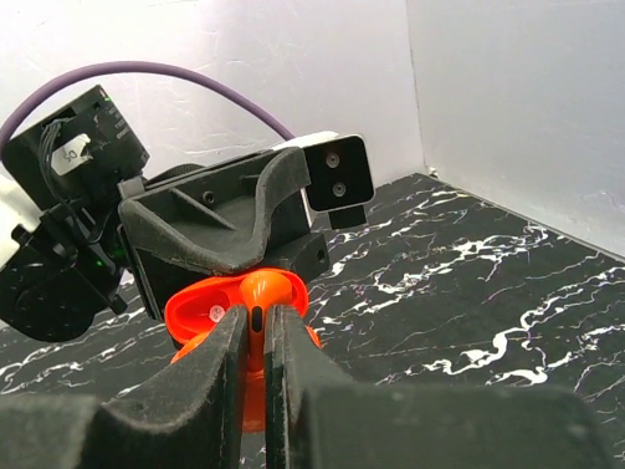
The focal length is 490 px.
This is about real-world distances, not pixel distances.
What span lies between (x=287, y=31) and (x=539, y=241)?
429mm

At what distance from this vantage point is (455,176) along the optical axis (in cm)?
76.8

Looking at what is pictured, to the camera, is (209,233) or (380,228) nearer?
(209,233)

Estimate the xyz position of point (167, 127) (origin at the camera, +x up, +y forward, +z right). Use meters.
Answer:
(0.147, 0.671, -0.201)

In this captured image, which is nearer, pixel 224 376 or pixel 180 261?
pixel 224 376

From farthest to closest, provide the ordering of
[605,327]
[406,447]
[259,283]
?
[605,327] > [259,283] > [406,447]

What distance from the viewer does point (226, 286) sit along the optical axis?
0.519ft

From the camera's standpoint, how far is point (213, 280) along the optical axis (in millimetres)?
162

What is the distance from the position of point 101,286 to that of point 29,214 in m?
0.062

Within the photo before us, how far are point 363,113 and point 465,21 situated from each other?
19.2 centimetres

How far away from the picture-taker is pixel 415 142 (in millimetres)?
828

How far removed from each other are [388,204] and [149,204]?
553 mm

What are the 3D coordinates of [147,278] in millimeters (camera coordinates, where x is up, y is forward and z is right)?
(-20, 217, -75)

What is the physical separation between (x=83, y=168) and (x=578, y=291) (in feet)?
1.457

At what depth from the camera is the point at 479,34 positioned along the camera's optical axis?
63.6cm

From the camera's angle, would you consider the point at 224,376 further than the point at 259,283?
No

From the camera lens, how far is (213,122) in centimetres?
69.2

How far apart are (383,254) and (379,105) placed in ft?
0.933

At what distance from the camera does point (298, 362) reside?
0.305 feet

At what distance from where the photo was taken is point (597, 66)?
507 mm

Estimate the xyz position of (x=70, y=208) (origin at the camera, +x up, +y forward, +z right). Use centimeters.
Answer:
(1.5, 28.0, -14.3)

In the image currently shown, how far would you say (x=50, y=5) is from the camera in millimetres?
575

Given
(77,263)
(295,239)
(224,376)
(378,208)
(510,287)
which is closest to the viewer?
(224,376)
